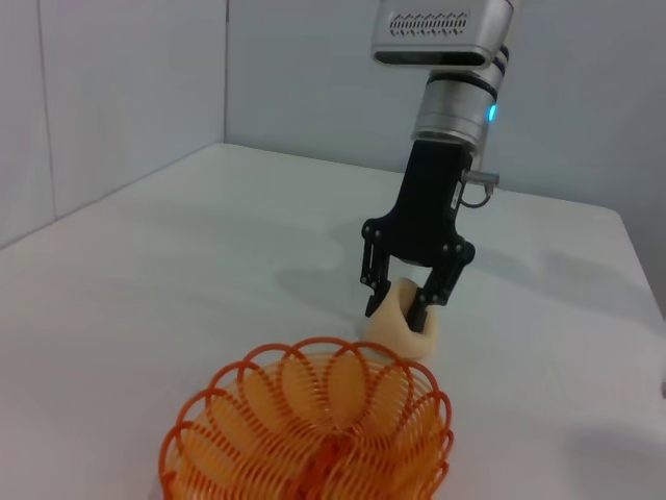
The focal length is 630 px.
How much depth separates the spot at (599, 339) from the spot at (165, 105) (millimetres)? The spot at (165, 105) is farther from the camera than the spot at (599, 339) by 259 mm.
how far behind the spot at (40, 314), depth-wise, is the spot at (333, 56) (millimetres)? The camera's distance to the spot at (333, 56) is greater than its distance to the spot at (40, 314) by 392 mm.
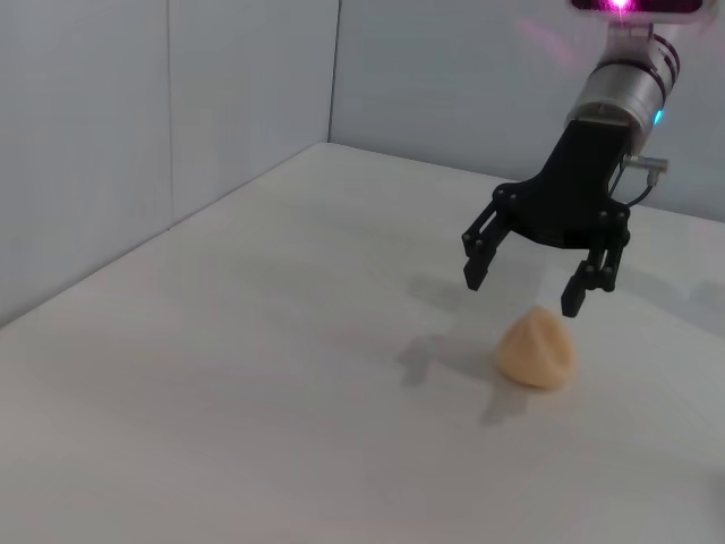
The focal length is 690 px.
How much depth separates the spot at (546, 461) from the spot at (586, 323) (millimetres)? The spot at (586, 323) is farther from the camera than the spot at (546, 461) by 170 mm.
how far behind the spot at (280, 500), depth-wise, is the spot at (80, 362) (millimetres)? The camera's distance to the spot at (80, 362) is greater than its distance to the spot at (280, 500) by 93 mm.
